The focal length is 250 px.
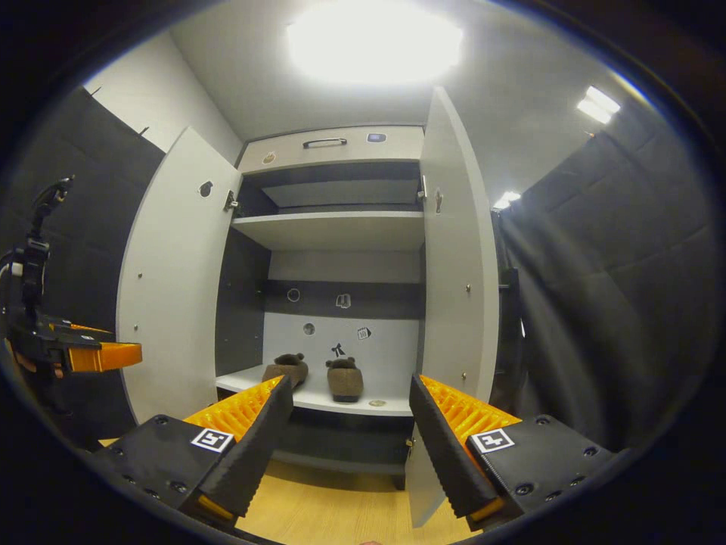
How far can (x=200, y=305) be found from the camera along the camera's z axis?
42.3 centimetres

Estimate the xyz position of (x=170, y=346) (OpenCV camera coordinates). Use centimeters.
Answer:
(-35.2, 15.2, 32.2)

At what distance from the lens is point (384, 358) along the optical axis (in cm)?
67.0

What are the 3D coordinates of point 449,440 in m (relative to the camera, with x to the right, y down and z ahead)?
(0.037, 0.077, 0.072)

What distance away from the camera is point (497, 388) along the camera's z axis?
94.4 cm

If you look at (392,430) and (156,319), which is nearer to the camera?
(156,319)

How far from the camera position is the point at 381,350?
67.7 cm

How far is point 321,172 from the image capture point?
577mm

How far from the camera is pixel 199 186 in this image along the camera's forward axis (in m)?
0.397

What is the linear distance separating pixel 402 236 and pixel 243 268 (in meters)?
0.438

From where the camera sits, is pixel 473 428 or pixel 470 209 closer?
pixel 473 428

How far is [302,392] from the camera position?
493mm

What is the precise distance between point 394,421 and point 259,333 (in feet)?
1.763

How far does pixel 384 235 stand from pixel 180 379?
60.2 cm

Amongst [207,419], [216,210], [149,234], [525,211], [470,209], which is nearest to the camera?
[207,419]

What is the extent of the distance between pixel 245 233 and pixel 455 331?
0.579m

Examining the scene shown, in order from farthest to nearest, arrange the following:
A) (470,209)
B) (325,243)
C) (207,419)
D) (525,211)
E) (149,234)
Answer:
(525,211)
(325,243)
(149,234)
(470,209)
(207,419)

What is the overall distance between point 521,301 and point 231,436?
4.360 ft

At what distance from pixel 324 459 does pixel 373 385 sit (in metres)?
0.274

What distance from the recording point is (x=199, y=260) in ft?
1.387

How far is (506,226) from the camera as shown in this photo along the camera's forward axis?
125.5 centimetres

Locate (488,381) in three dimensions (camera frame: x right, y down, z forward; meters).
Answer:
(0.111, 0.106, 0.172)

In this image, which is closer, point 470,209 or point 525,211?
point 470,209
